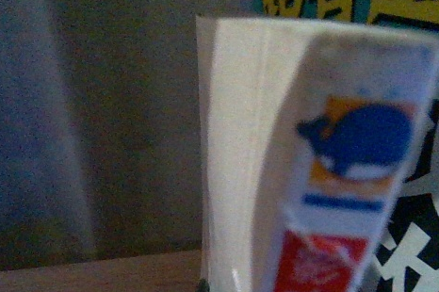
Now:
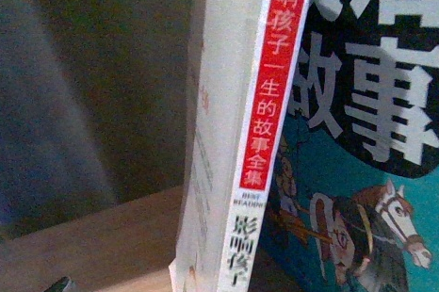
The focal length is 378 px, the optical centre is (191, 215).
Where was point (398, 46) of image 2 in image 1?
out of view
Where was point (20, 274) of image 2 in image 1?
out of view
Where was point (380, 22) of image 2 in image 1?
out of view
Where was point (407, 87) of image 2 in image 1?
out of view
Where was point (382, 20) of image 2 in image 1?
out of view
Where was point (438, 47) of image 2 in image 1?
out of view
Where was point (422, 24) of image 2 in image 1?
out of view
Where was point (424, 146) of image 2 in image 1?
out of view
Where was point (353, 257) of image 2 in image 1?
out of view
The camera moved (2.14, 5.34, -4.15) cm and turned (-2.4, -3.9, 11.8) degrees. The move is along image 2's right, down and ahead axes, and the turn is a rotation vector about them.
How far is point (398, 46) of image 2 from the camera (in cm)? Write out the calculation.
In image 1: out of view, so can't triangulate
Depth ≈ 10.6 cm
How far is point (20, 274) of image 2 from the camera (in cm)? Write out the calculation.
In image 1: out of view, so can't triangulate
Depth ≈ 34.7 cm
